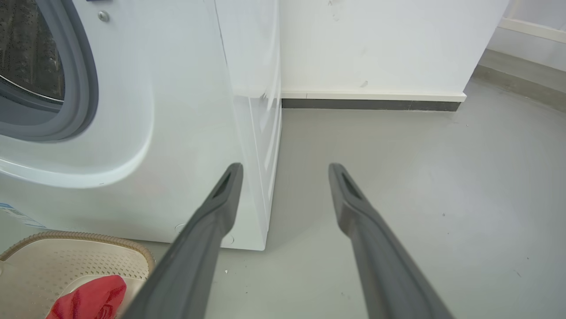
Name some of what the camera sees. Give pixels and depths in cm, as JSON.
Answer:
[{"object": "washing machine", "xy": [177, 111], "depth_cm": 21.7}, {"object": "basket", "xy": [66, 257], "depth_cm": 40.4}, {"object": "dark baseboard", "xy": [371, 104], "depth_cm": 83.5}, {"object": "clothes", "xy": [89, 301], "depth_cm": 36.5}]

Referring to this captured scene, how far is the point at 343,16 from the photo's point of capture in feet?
2.125

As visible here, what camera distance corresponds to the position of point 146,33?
16.6 centimetres

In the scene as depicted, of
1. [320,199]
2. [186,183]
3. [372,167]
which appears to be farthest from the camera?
[372,167]

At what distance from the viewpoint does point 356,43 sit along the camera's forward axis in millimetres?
694

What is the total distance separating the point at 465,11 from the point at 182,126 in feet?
2.711

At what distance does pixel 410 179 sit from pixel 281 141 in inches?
16.02

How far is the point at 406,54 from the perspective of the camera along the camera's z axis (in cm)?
69.9

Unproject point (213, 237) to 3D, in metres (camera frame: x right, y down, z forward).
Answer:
(-0.023, 0.027, 0.074)

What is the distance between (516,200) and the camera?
0.548m

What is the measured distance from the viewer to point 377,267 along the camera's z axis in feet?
0.214

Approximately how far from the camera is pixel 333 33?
2.245 ft

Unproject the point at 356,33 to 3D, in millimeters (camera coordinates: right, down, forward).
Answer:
(234, -384, 676)

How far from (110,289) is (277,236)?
1.108ft

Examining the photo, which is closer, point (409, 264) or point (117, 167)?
point (409, 264)

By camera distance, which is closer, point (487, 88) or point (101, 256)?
point (101, 256)

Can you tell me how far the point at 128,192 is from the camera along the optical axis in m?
0.332

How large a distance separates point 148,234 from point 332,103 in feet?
2.403
